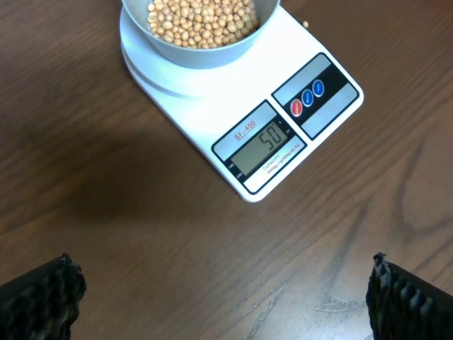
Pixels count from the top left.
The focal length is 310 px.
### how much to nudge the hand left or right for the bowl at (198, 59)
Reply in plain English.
The off-center distance of the bowl at (198, 59) from the gripper centerline is 0.021 metres to the left.

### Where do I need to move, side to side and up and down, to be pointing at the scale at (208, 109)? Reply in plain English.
The gripper is lined up with the scale at (208, 109) once it moves 0.017 metres to the left and 0.003 metres up.

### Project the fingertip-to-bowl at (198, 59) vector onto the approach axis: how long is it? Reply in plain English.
Moving straight along its axis, the tool tip reaches the level of the bowl at (198, 59) after 0.170 metres.

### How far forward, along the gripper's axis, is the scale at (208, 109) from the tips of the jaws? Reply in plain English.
The approach-axis offset between the TCP and the scale at (208, 109) is 0.190 metres.

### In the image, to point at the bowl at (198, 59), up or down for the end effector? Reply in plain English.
Judging by the wrist camera, the tool tip reaches alignment with the bowl at (198, 59) by moving up.

